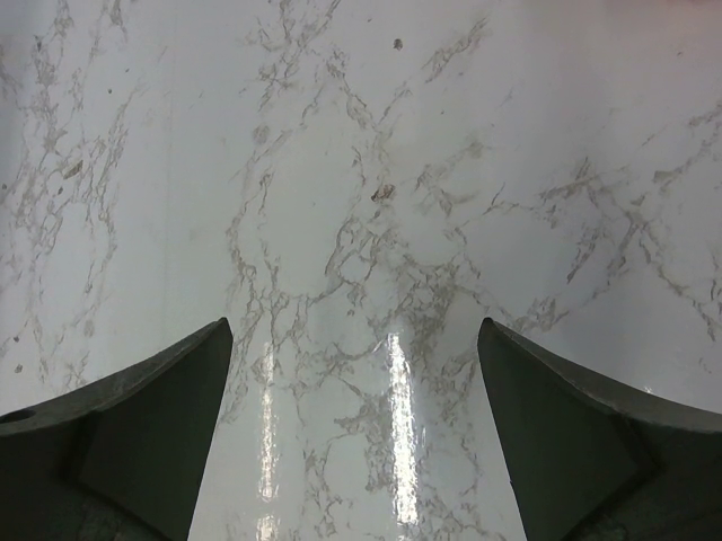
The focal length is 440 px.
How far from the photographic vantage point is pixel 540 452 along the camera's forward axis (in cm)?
10.1

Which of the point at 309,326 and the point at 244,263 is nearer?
the point at 309,326

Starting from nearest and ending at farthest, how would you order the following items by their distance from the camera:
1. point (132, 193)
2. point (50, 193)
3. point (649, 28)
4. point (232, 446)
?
point (649, 28)
point (232, 446)
point (132, 193)
point (50, 193)

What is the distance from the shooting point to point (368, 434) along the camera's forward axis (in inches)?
8.44

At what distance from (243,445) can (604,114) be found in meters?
0.244

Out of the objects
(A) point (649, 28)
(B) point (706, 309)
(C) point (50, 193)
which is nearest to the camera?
(B) point (706, 309)

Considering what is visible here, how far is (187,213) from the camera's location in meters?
0.291

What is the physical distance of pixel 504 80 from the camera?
0.207 metres

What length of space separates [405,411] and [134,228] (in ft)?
0.761

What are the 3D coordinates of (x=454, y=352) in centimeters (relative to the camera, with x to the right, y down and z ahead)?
(4.3, 3.7, 20.1)

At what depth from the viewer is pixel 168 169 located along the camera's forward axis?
1.003 feet

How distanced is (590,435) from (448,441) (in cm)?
12.7

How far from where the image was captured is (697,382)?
160 millimetres

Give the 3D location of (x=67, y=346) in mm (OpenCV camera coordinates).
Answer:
(-221, 57, 331)

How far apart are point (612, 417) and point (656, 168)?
144mm

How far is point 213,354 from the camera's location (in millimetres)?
132

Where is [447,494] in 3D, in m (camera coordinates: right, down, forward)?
(0.039, 0.099, 0.194)

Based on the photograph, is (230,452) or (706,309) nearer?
(706,309)

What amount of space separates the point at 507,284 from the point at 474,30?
128mm

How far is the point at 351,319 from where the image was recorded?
0.744 ft

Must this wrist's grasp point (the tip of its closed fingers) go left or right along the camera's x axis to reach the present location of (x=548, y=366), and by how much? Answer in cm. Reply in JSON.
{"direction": "right", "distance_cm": 4.5}

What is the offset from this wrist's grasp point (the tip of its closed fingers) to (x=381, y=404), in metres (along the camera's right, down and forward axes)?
(0.013, 0.043, 0.065)

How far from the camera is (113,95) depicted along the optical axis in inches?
13.68

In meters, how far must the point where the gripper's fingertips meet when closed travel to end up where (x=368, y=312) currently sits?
0.074

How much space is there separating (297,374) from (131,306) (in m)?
0.145

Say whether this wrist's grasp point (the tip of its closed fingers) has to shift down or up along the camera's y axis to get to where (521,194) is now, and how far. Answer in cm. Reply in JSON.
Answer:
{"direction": "up", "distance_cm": 5.5}

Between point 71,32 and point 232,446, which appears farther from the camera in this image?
point 71,32
